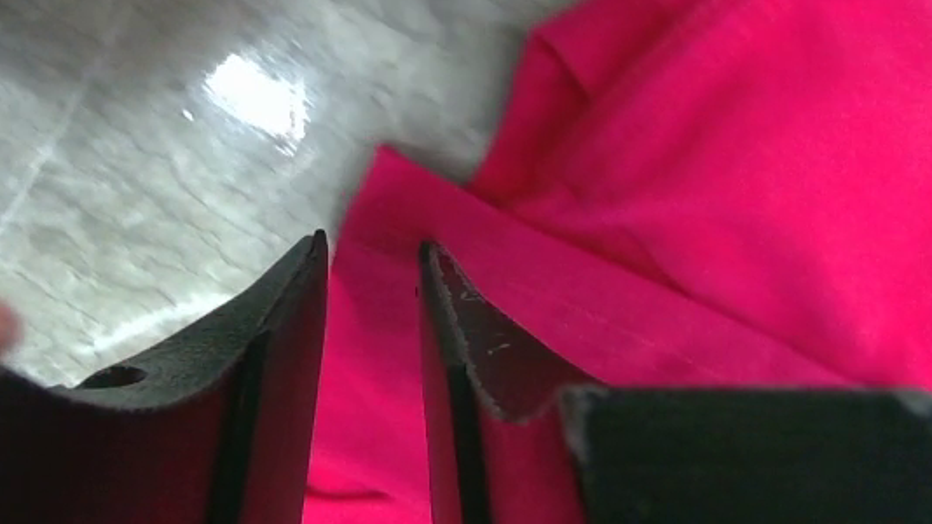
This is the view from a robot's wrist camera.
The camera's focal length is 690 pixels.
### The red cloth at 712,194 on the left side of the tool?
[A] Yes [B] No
B

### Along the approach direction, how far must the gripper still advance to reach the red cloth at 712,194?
8mm

